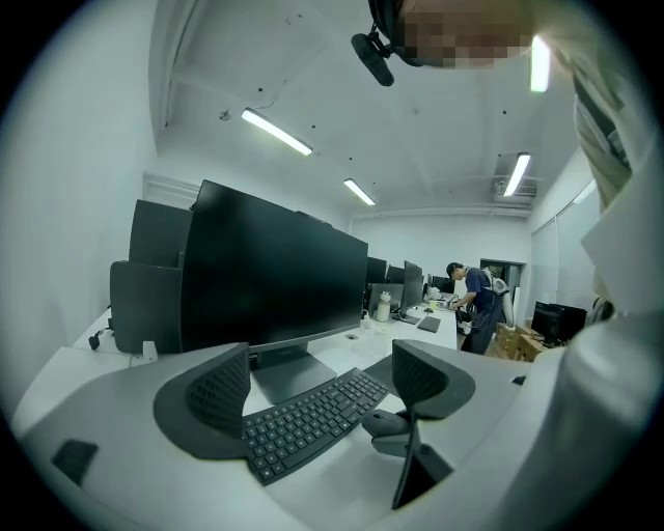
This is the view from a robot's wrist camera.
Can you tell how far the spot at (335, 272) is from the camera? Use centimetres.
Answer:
45.9 centimetres
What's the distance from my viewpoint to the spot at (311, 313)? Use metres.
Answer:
0.401 metres
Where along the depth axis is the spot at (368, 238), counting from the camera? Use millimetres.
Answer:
4862 millimetres
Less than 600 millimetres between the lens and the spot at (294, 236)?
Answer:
yes
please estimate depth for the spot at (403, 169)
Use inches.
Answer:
119.7 inches
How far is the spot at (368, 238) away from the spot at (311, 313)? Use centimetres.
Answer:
474.7 centimetres
